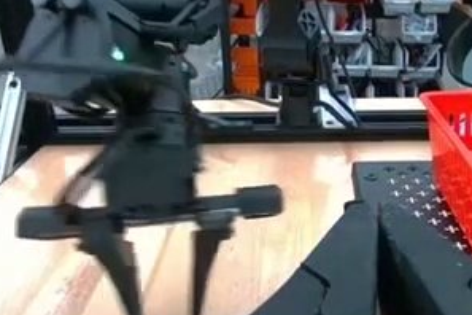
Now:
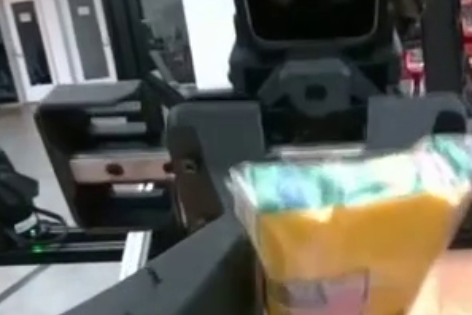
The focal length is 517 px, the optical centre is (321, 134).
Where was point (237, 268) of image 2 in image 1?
on the gripper
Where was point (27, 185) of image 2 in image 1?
out of view
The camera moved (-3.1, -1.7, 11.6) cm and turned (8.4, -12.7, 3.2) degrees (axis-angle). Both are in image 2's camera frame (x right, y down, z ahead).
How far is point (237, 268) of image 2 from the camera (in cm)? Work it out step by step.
Same point in image 1: it moves with the camera, so can't triangulate
Depth by eye: about 8.6 cm
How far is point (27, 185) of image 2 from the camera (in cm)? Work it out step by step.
Same point in image 1: out of view, so can't triangulate
Depth by eye: about 70.2 cm
